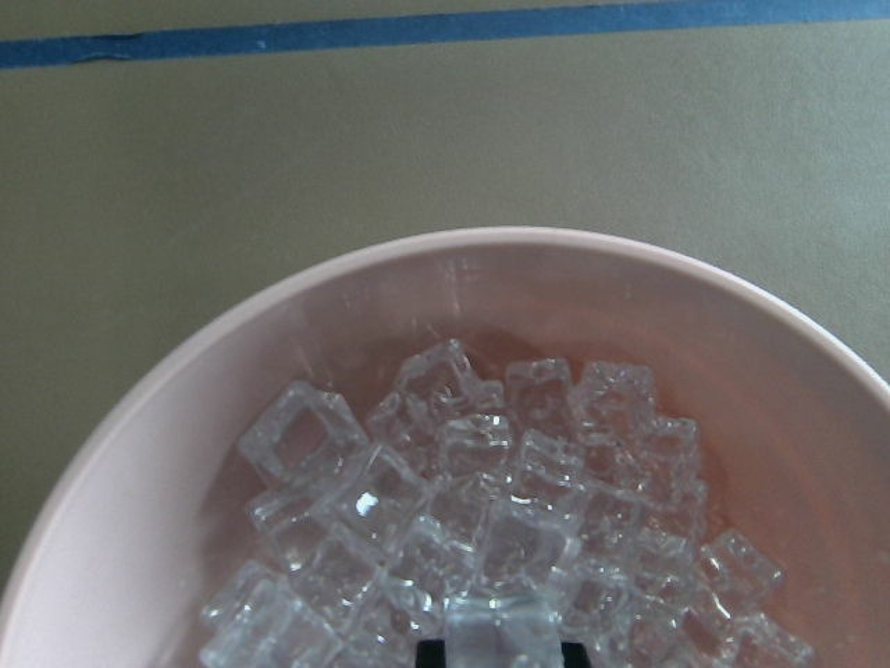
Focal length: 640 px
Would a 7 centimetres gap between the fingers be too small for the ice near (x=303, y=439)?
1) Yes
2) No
2)
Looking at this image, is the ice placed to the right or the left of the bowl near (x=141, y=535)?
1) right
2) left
1)
